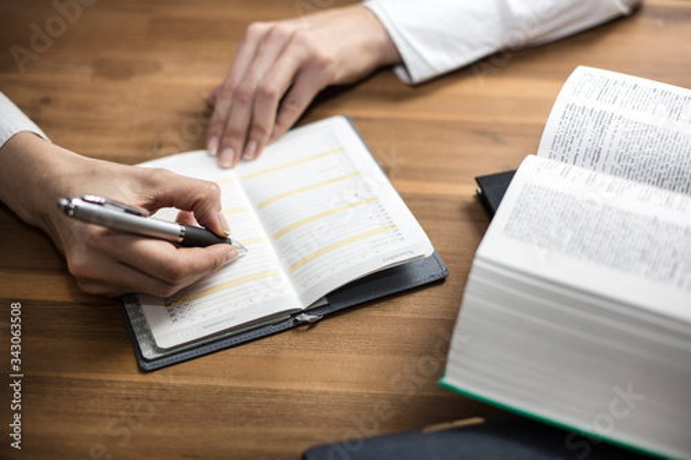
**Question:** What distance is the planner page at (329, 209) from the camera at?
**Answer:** About 60.5 cm from the camera.

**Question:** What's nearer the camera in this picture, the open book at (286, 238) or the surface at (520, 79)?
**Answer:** Should be the open book at (286, 238).

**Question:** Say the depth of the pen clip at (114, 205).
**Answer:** Roughly 52.8 cm.

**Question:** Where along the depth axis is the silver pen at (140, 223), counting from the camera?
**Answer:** 52.9 cm from the camera.

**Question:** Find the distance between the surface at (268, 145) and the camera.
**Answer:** Looks like 66.1 cm.

